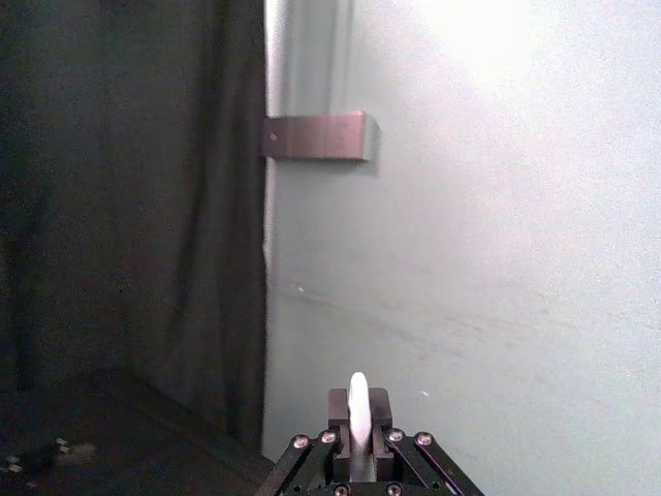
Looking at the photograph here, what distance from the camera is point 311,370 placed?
949mm

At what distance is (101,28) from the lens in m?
0.721

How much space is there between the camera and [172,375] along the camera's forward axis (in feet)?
3.104

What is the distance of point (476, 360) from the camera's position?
0.725m

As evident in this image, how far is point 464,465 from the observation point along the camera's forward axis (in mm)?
757

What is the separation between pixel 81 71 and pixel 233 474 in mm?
719

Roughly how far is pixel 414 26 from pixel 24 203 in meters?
0.758

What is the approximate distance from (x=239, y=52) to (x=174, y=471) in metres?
0.798

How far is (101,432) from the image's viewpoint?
2.153 ft

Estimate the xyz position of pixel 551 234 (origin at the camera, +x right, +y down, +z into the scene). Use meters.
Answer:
(0.349, -0.023, 0.639)

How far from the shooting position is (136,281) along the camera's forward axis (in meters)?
0.860

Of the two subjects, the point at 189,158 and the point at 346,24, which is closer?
the point at 346,24

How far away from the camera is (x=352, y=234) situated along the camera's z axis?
0.849m

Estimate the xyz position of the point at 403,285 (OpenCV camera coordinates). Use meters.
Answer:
(0.143, 0.072, 0.793)

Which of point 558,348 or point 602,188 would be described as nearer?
point 602,188

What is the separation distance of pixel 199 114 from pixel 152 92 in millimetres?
99

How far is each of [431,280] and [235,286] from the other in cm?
45.5

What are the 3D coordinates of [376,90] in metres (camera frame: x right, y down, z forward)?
(0.090, -0.306, 0.785)

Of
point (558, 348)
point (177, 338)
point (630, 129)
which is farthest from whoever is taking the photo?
point (177, 338)

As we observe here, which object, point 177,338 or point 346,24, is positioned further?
point 177,338

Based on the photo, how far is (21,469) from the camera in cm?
39.7

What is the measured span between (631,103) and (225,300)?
2.768 ft

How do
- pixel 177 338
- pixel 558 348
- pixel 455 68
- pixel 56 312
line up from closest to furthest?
1. pixel 558 348
2. pixel 455 68
3. pixel 56 312
4. pixel 177 338
